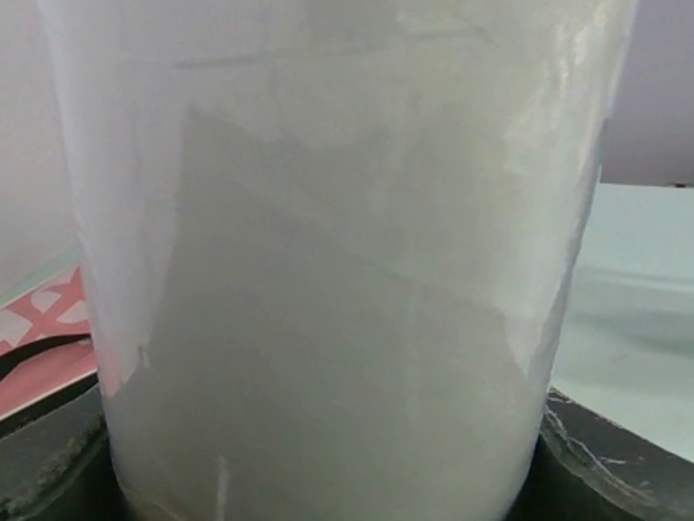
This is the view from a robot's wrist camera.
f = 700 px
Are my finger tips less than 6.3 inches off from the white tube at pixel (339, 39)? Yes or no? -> yes
